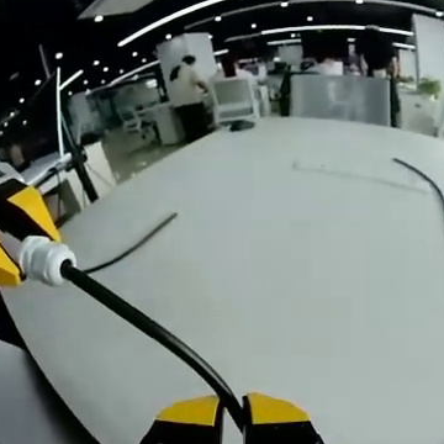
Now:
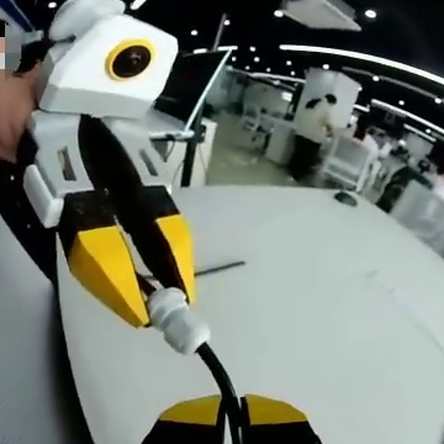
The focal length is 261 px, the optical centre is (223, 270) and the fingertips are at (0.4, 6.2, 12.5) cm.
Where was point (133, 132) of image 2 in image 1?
out of view
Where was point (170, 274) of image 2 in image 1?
[30, 229]
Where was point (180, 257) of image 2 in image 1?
[34, 213]
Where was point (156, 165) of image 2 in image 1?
[4, 171]
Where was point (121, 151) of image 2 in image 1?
out of view
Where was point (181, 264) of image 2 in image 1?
[37, 217]
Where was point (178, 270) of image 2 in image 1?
[35, 223]
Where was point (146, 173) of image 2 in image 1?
out of view
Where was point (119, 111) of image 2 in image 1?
out of view
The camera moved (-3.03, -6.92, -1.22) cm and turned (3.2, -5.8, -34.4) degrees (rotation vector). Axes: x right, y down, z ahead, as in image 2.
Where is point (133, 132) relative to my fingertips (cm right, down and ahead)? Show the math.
In image 1: out of view, so can't triangulate
Depth by eye ~ 15.4 cm
Right of the camera ~ -6.2 cm
Down from the camera ~ -9.5 cm
Offset = (right, down, depth) - fingertips = (-6.2, -9.5, 15.4) - (0.4, 6.2, 12.5) = (-6.6, -15.7, 2.9) cm
If I closed now, would that point be between the fingertips? no
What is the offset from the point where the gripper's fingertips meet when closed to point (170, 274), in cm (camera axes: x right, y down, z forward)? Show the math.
In image 1: (30, 229)
Lens distortion: too large to triangulate
Depth by eye ~ 13.2 cm
Right of the camera = (x - centre x) * depth / focal length = (170 - 223) * 13.2 / 261 = -2.7 cm
Down from the camera = (y - centre y) * depth / focal length = (274 - 270) * 13.2 / 261 = 0.2 cm
Offset = (right, down, depth) - fingertips = (-2.7, 0.2, 13.2) - (0.4, 6.2, 12.5) = (-3.1, -6.0, 0.7) cm
If I closed now, would that point be between the fingertips? no
